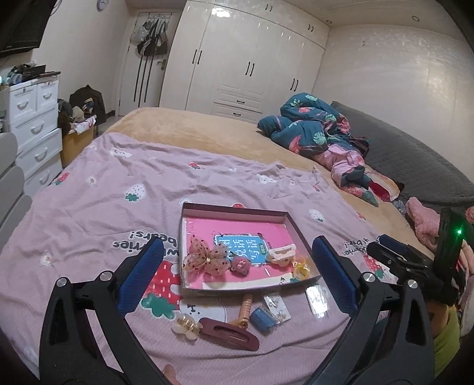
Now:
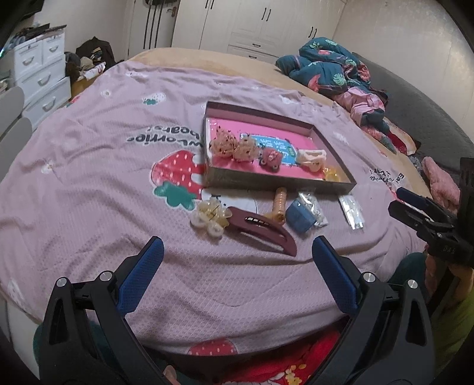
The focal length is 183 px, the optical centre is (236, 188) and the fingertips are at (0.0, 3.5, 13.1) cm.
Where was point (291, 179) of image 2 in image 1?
[256, 288]
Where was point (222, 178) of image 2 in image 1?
[195, 292]
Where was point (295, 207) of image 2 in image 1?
[257, 315]
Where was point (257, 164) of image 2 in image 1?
[228, 271]
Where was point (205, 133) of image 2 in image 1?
[181, 238]
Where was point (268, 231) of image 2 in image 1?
[233, 335]
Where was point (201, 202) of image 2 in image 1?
[179, 313]
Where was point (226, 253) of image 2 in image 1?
[199, 353]
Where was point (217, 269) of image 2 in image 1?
[193, 363]
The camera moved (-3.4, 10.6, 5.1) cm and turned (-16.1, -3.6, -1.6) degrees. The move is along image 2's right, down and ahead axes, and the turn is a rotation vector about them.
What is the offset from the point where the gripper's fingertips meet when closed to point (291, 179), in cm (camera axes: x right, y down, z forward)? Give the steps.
In image 1: (256, 288)
Lens distortion: too large to triangulate
Depth by eye ~ 27.0 cm
Right of the camera ~ 8.4 cm
Down from the camera ~ -1.4 cm
From the fingertips = (right, down, depth) - fingertips = (8.4, -1.4, 27.0) - (0.0, 3.5, 13.1) = (8.4, -4.9, 13.9) cm
Between the fingers? no
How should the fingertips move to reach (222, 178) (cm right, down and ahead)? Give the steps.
In image 1: (195, 292)
Lens distortion: too large to triangulate
Depth by eye ~ 25.1 cm
Right of the camera = (x - centre x) * depth / focal length = (222 - 236) * 25.1 / 183 = -1.9 cm
Down from the camera = (y - centre y) * depth / focal length = (178 - 188) * 25.1 / 183 = -1.4 cm
From the fingertips = (right, down, depth) - fingertips = (-1.9, -1.4, 25.1) - (0.0, 3.5, 13.1) = (-1.9, -4.9, 12.0) cm
Between the fingers? no
